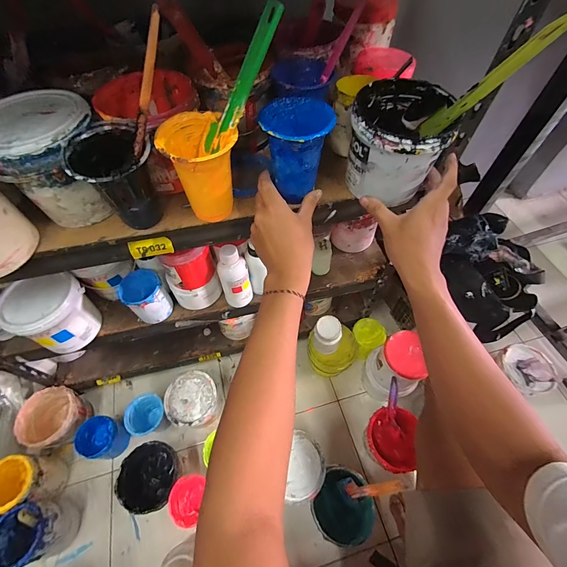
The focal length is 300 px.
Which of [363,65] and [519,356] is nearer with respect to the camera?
[363,65]

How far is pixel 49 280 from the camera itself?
526 millimetres

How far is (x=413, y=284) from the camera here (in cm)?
37.9

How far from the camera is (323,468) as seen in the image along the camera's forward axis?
654 millimetres

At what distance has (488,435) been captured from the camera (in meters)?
0.347

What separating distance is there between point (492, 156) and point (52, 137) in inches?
40.17

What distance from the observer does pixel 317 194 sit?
1.338 feet

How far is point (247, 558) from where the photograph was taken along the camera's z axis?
9.07 inches

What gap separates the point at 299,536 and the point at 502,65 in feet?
2.952

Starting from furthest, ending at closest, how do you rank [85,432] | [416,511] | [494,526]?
[85,432]
[416,511]
[494,526]

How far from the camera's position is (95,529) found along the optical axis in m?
0.709

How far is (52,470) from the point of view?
725 millimetres

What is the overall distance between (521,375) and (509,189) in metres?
0.778

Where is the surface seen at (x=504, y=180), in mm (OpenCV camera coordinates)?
(623, -295, 843)

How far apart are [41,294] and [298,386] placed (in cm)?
63.5

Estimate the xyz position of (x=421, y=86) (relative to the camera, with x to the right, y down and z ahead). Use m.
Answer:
(0.181, -0.261, 0.384)

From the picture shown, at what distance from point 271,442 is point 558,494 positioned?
9.83 inches

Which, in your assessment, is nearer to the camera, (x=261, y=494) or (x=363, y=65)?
(x=261, y=494)

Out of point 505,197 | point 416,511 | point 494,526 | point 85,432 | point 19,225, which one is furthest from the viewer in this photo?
point 505,197

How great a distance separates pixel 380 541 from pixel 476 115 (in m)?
0.828

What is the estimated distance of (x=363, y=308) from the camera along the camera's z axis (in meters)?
0.866

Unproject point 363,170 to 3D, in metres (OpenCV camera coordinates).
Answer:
(0.106, -0.152, 0.394)
